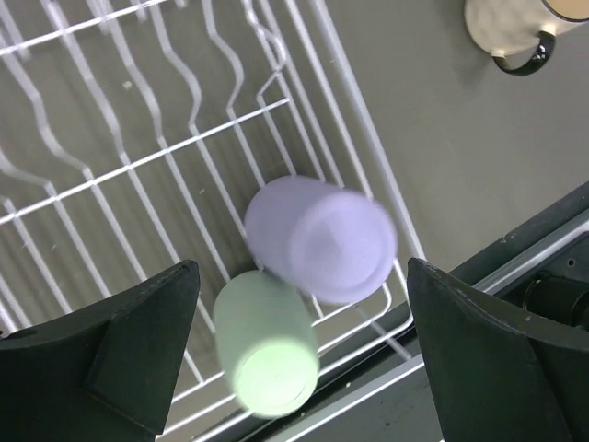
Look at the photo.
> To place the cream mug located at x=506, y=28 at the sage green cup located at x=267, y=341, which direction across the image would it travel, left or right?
left
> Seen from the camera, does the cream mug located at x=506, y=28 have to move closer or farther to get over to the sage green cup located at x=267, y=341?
closer
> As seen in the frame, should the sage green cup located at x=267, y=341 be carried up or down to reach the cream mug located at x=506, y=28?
up
